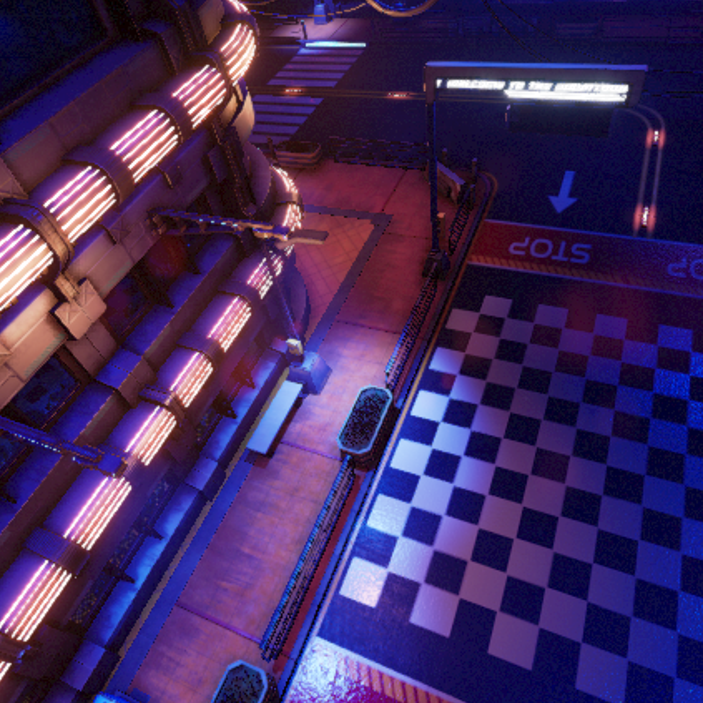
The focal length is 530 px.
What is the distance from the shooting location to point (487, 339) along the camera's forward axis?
17438mm

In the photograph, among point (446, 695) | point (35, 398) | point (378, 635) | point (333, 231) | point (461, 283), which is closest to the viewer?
point (35, 398)

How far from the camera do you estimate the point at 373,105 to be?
29027mm

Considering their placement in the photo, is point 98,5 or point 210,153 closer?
point 98,5

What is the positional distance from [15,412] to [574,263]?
57.4 feet

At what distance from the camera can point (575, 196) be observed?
2147 cm

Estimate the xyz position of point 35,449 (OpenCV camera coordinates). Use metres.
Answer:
(-6.00, 1.87, 10.08)

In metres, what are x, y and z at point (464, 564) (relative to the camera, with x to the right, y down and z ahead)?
(2.79, 5.25, 13.03)

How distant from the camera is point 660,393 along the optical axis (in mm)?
15243

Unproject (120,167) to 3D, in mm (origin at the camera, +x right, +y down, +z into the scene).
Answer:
(-3807, -3033, 8818)

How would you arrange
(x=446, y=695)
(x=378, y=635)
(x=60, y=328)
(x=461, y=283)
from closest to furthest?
(x=60, y=328), (x=446, y=695), (x=378, y=635), (x=461, y=283)

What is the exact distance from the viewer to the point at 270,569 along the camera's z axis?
1348 centimetres

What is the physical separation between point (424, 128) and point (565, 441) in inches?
717

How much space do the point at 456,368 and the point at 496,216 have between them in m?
7.85

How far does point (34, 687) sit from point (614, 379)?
1662 cm

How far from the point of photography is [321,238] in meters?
11.9

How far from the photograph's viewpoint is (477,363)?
16896 millimetres

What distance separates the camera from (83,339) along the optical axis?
10.5 metres

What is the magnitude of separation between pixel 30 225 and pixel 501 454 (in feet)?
40.1

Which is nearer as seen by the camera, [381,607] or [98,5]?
[98,5]

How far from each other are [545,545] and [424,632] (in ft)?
11.9

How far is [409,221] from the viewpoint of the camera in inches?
856

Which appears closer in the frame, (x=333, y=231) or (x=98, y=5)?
(x=98, y=5)
